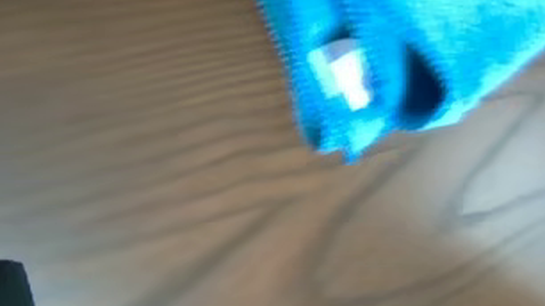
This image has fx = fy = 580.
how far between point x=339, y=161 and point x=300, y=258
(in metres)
Approximately 0.044 metres.
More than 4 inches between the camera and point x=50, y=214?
Yes
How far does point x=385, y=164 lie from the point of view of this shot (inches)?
10.5 inches, roughly.
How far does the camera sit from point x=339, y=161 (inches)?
Point x=339, y=161 sits about 9.8 inches away.
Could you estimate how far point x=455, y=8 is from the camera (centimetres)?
The depth is 21.5 centimetres.
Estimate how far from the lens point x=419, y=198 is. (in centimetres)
It's roughly 28.4 centimetres from the lens.
